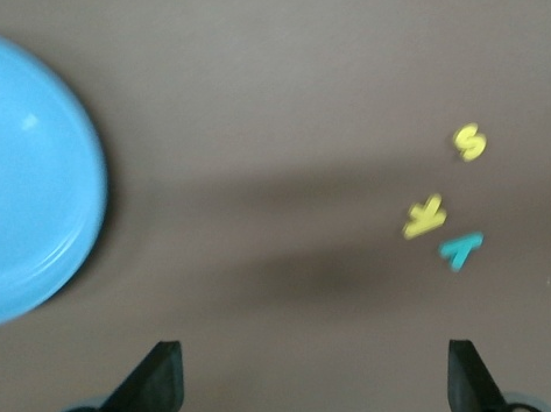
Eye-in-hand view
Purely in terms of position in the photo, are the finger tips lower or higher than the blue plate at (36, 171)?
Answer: The finger tips are lower in the photo.
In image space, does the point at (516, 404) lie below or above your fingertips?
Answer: The point at (516, 404) appears below the fingertips in the picture.
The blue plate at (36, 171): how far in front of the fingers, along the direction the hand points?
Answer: 0.148 meters more.
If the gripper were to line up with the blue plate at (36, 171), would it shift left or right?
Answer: Looks like left.
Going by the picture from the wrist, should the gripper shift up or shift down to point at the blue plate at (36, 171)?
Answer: It has to go up to point at the blue plate at (36, 171).
